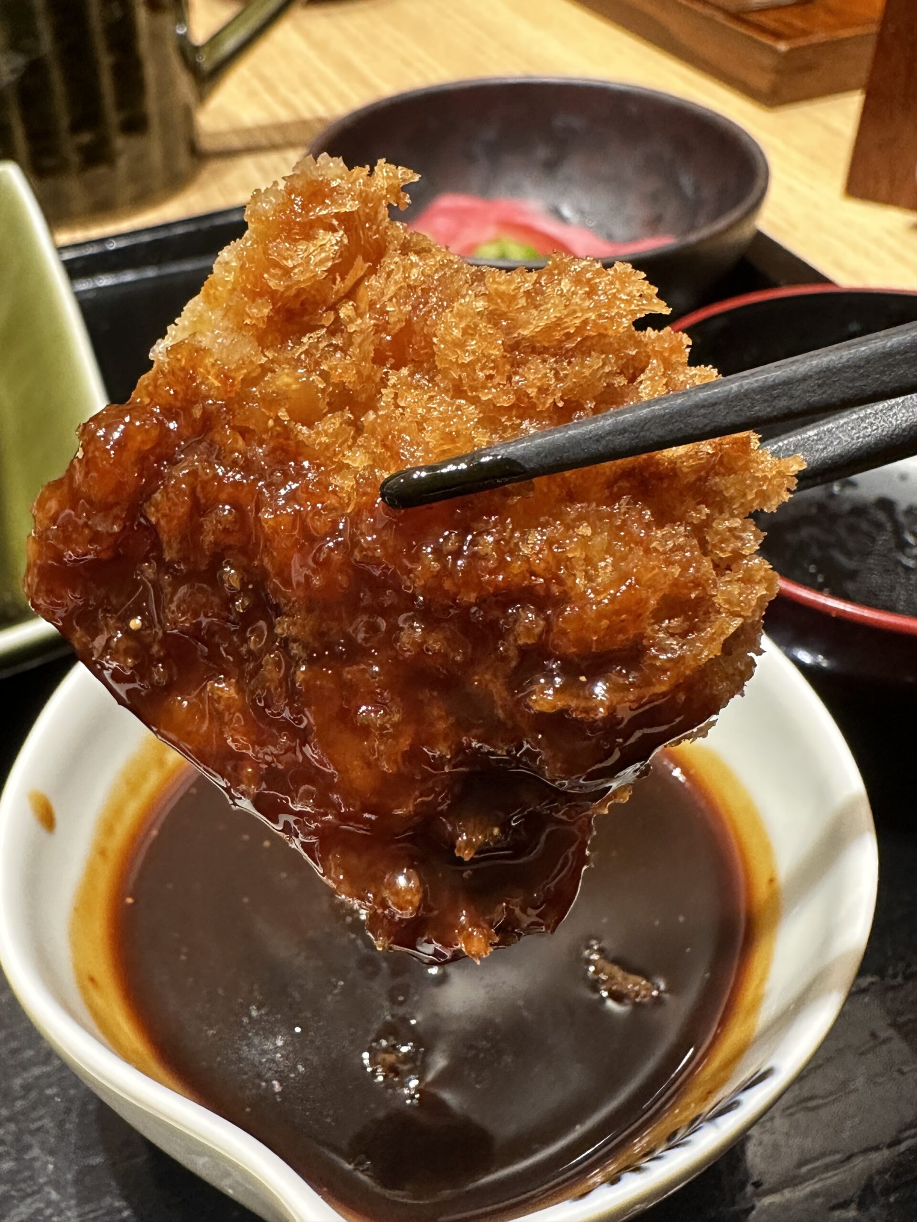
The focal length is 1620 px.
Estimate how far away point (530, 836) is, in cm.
20.9
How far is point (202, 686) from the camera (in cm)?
20.6
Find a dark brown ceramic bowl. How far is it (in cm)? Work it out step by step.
Location: (579, 165)
Edges: (336, 121), (758, 205)
Size in pixels = √((758 - 336)² + (205 - 121)²) = 430 px
Physical size ≈ 9.6 cm
Distance from the camera = focal length · physical size / size in pixels = 1620 · 9.6 / 430 = 36.2 cm
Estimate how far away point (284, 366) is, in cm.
20.1
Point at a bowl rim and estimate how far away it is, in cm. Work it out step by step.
Location: (605, 86)
Edges: (334, 119), (767, 184)
Size in pixels = √((767 - 334)² + (184 - 119)²) = 438 px
Physical size ≈ 9.1 cm
Distance from the camera = focal length · physical size / size in pixels = 1620 · 9.1 / 438 = 33.7 cm
